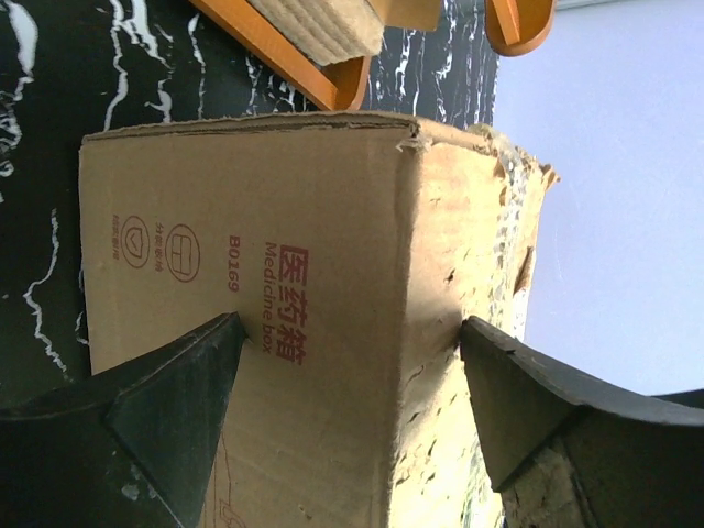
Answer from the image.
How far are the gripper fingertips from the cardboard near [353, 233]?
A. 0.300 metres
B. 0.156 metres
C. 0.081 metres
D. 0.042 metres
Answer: D
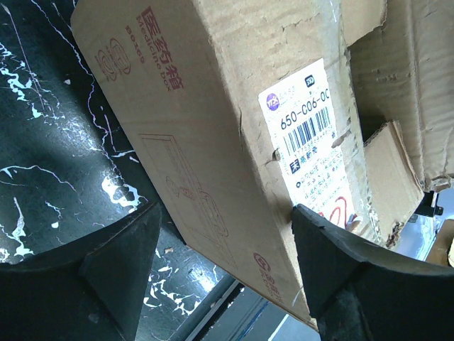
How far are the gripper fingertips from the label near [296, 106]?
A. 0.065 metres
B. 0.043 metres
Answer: A
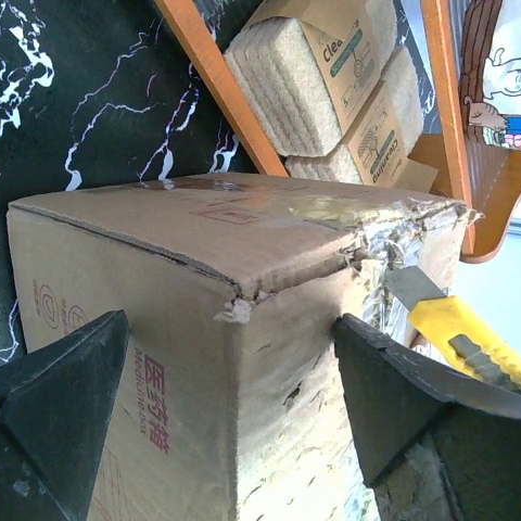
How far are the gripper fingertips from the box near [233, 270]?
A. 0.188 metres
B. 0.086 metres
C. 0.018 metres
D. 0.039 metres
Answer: D
